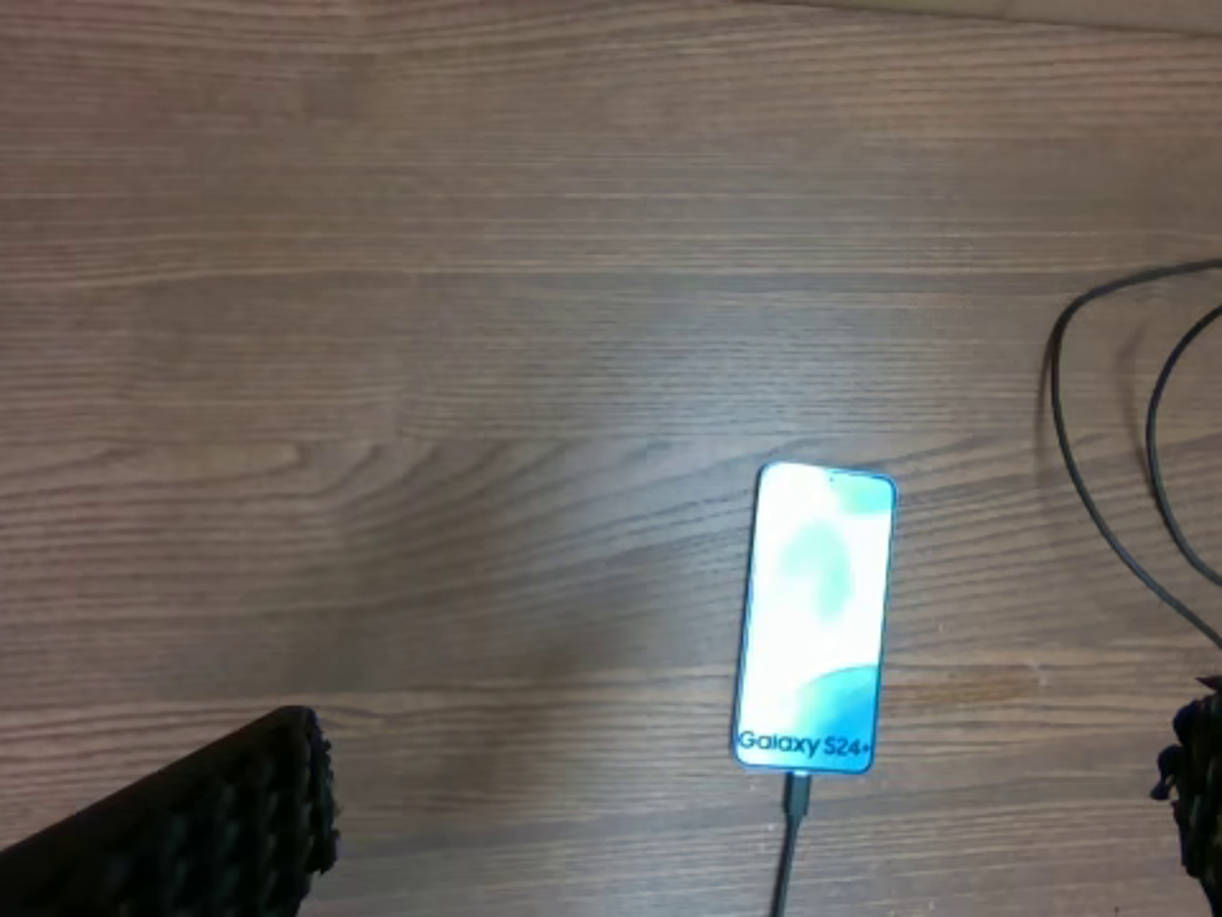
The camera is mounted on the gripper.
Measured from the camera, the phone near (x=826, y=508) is 44.6 cm away.
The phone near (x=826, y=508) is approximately 7.5 cm in width.
